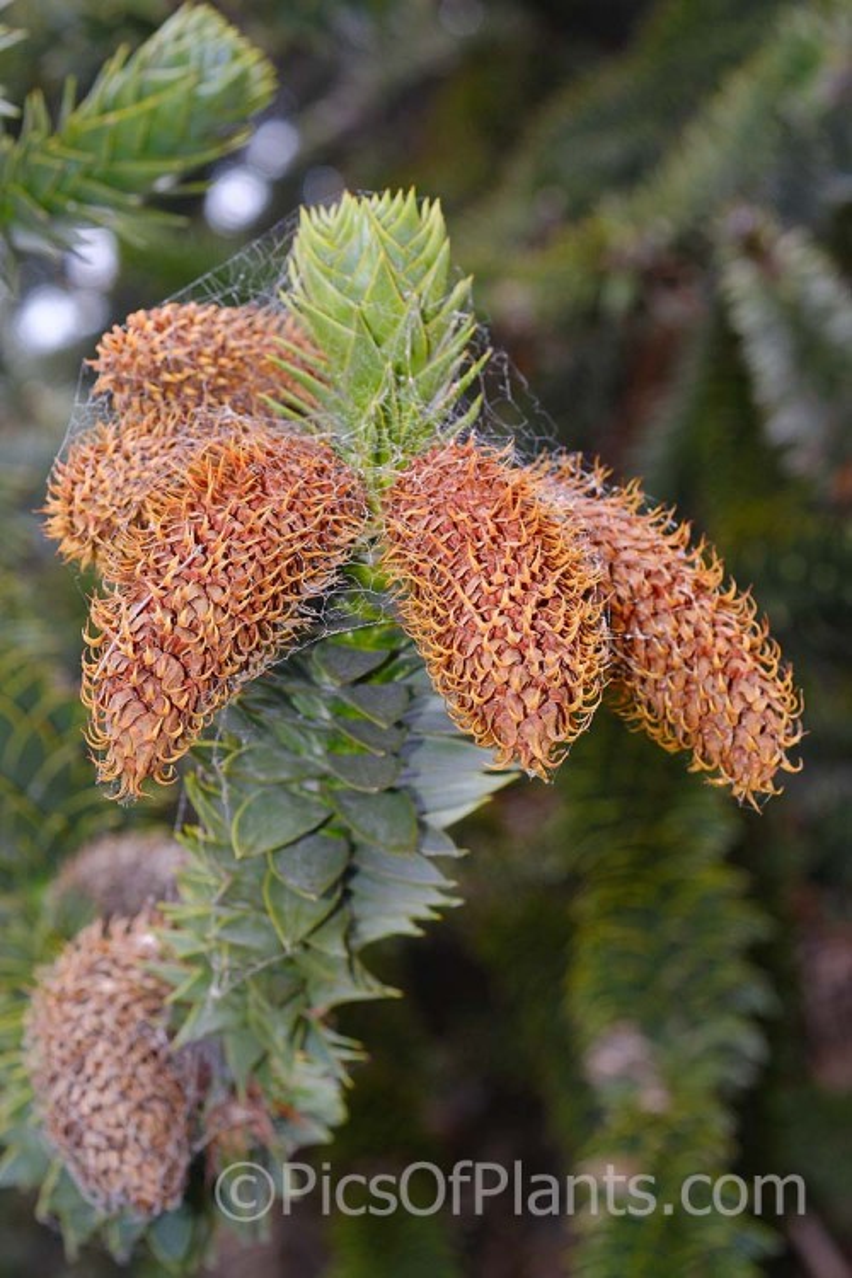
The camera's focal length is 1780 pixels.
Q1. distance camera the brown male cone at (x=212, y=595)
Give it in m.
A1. The brown male cone at (x=212, y=595) sits about 0.440 m away.

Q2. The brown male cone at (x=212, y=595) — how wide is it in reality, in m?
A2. 0.050 m or so.

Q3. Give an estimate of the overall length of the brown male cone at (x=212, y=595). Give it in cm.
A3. Approximately 10.0 cm.

